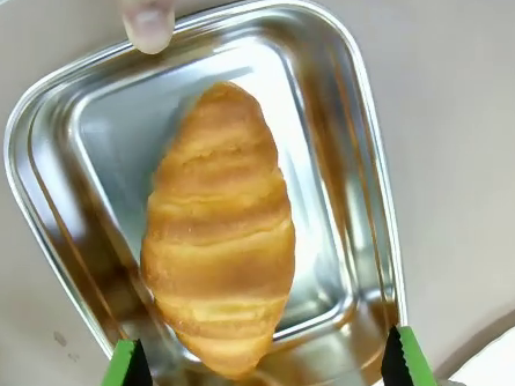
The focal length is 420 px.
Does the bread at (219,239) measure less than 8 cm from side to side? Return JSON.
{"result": true}

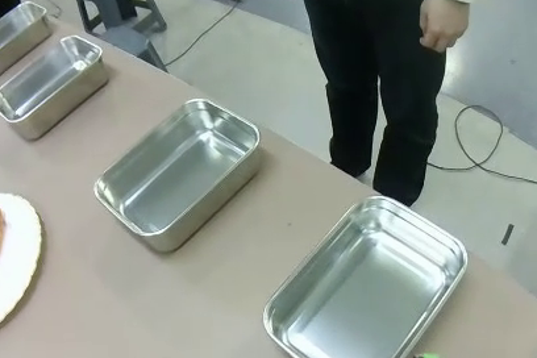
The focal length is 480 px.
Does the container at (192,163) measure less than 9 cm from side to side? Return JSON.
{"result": false}

